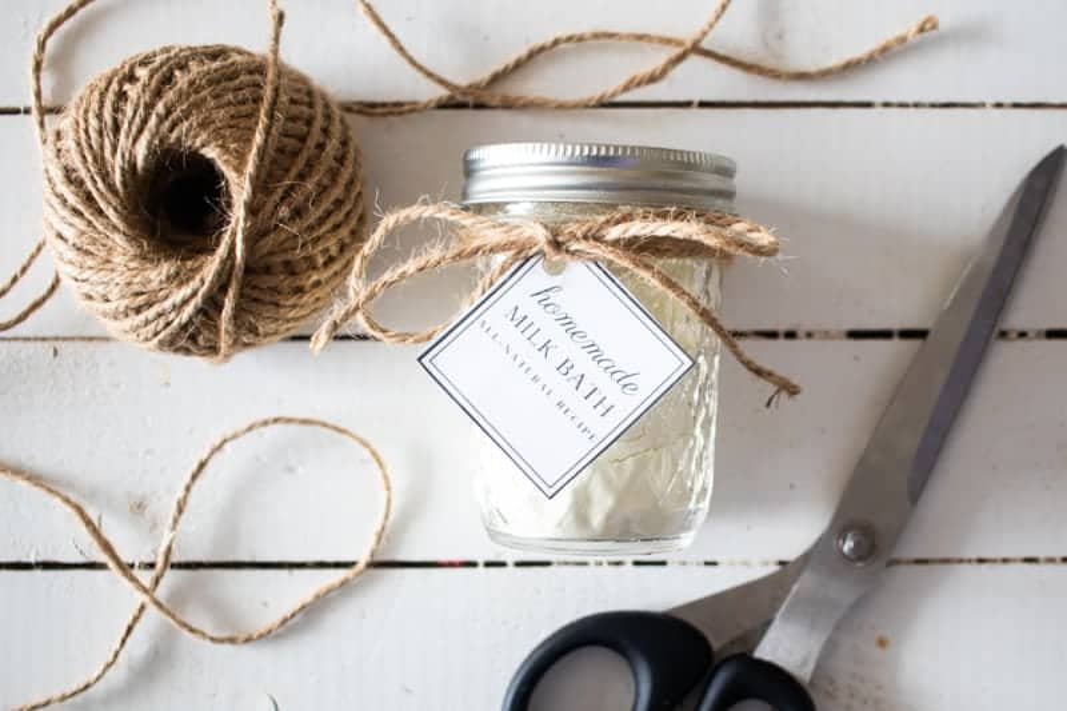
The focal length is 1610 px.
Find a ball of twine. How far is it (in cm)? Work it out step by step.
Pixel: (202, 198)
Edge pixels: (44, 182), (362, 219)
Size in the image = sqrt((362 - 44)^2 + (219 - 182)^2) = 320 px
Actual size ≈ 8.1 cm
Distance = focal length * actual size / size in the image = 1610 * 8.1 / 320 = 40.8 cm
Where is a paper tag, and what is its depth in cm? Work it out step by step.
Pixel: (555, 367)
Edge pixels: (435, 378), (686, 354)
Size in the image = sqrt((686 - 435)^2 + (378 - 354)^2) = 252 px
Actual size ≈ 6.2 cm
Distance = focal length * actual size / size in the image = 1610 * 6.2 / 252 = 39.6 cm
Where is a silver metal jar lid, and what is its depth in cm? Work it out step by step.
Pixel: (596, 175)
Edge pixels: (463, 170), (732, 180)
Size in the image = sqrt((732 - 463)^2 + (180 - 170)^2) = 269 px
Actual size ≈ 6.7 cm
Distance = focal length * actual size / size in the image = 1610 * 6.7 / 269 = 40.1 cm
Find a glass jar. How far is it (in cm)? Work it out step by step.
Pixel: (680, 423)
Edge pixels: (608, 147), (620, 551)
Size in the image = sqrt((620 - 608)^2 + (551 - 147)^2) = 404 px
Actual size ≈ 10.6 cm
Distance = focal length * actual size / size in the image = 1610 * 10.6 / 404 = 42.2 cm
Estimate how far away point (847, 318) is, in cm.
46.3
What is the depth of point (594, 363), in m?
0.398
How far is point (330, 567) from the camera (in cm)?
46.4
